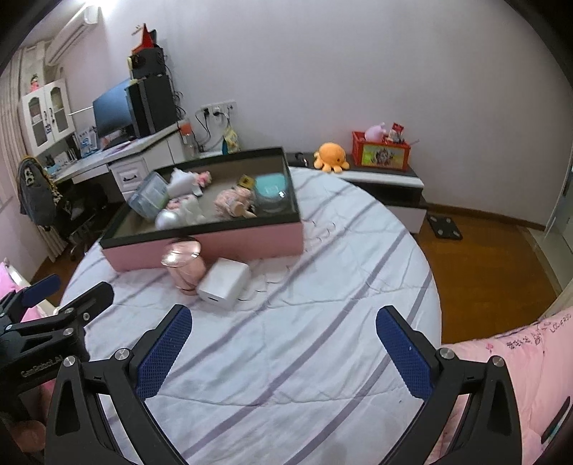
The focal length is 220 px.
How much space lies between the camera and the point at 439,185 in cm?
132.9

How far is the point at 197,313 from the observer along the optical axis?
21.4cm

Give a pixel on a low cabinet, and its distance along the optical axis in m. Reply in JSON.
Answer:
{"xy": [379, 179], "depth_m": 1.053}

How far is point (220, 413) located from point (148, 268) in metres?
0.21

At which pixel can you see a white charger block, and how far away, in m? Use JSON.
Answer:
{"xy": [223, 282], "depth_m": 0.219}

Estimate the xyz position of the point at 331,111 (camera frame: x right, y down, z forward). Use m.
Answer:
(0.301, -0.825, 1.161)

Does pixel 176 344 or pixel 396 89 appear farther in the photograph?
pixel 396 89

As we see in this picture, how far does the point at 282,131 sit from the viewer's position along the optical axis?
1.29 m

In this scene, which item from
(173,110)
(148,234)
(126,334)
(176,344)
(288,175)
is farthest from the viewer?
(173,110)

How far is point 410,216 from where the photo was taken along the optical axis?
1133mm

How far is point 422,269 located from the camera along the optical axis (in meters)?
0.23

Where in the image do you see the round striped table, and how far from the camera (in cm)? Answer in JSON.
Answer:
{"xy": [322, 339], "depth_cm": 18.4}

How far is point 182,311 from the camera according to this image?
9.9 centimetres

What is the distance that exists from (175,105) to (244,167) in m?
1.26

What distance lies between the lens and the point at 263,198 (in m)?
0.30

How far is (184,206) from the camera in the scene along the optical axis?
0.28 m

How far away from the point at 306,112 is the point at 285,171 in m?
1.08

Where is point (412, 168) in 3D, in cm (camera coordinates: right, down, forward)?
(92.2, -54.4, 130.2)

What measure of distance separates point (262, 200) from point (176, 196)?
165mm

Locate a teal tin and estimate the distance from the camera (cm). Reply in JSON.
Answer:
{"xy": [274, 191], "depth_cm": 30.7}

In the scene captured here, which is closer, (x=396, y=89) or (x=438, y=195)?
(x=396, y=89)

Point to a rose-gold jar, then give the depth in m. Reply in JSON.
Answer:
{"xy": [184, 264], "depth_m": 0.206}
